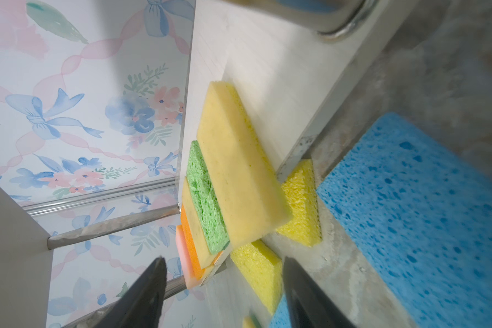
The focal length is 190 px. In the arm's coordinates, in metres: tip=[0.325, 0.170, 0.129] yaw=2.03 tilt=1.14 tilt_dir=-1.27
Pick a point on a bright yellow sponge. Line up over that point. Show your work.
Bright yellow sponge: at (301, 229)
Where the gripper would land: (356, 216)
Gap right in the picture ≈ -0.042 m
Gap up in the picture ≈ -0.037 m
Picture right, in the arm's axes = (cos(yaw), sin(yaw)) = (cos(2.03), sin(2.03)) = (-0.443, 0.896)
Picture up, in the arm's axes = (-sin(yaw), cos(yaw)) = (-0.896, -0.443)
Move = gap right · picture right + gap up · picture up = -0.042 · (-0.443, 0.896) + (-0.037) · (-0.896, -0.443) = (0.052, -0.021) m
Goal = tip + move = (0.325, 0.170) + (0.052, -0.021) = (0.377, 0.149) m
Length of the move = √(0.052² + (-0.021)²) = 0.056 m
Lined up to begin with (within 0.02 m)? 0.056 ≥ 0.02, so no
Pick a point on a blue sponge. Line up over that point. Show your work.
Blue sponge: at (415, 206)
Where the gripper would land: (356, 216)
Gap right in the picture ≈ 0.027 m
Gap up in the picture ≈ 0.022 m
Picture right, in the arm's axes = (cos(yaw), sin(yaw)) = (cos(2.03), sin(2.03)) = (-0.443, 0.896)
Picture up, in the arm's axes = (-sin(yaw), cos(yaw)) = (-0.896, -0.443)
Move = gap right · picture right + gap up · picture up = 0.027 · (-0.443, 0.896) + 0.022 · (-0.896, -0.443) = (-0.032, 0.014) m
Goal = tip + move = (0.325, 0.170) + (-0.032, 0.014) = (0.293, 0.184) m
Length of the move = √((-0.032)² + 0.014²) = 0.035 m
Lined up to begin with (within 0.02 m)? 0.035 ≥ 0.02, so no
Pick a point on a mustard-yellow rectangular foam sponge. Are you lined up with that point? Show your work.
Mustard-yellow rectangular foam sponge: at (253, 205)
Where the gripper would land: (356, 216)
Gap right in the picture ≈ -0.029 m
Gap up in the picture ≈ 0.011 m
Picture right, in the arm's axes = (cos(yaw), sin(yaw)) = (cos(2.03), sin(2.03)) = (-0.443, 0.896)
Picture up, in the arm's axes = (-sin(yaw), cos(yaw)) = (-0.896, -0.443)
Move = gap right · picture right + gap up · picture up = -0.029 · (-0.443, 0.896) + 0.011 · (-0.896, -0.443) = (0.003, -0.031) m
Goal = tip + move = (0.325, 0.170) + (0.003, -0.031) = (0.328, 0.139) m
Length of the move = √(0.003² + (-0.031)²) = 0.031 m
Lined up (within 0.02 m)? 0.031 ≥ 0.02, so no
